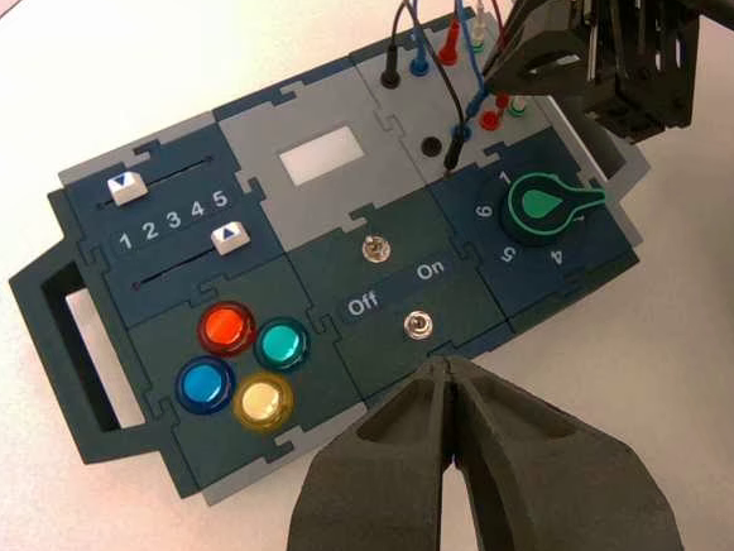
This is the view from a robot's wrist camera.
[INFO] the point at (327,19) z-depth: 0.486 meters.
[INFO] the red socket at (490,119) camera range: 0.365 meters.
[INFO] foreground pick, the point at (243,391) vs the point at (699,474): The point at (243,391).
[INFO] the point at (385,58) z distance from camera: 0.376 meters.
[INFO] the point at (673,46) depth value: 0.226 meters.
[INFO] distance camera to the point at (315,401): 0.314 meters.
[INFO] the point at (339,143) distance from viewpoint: 0.360 meters.
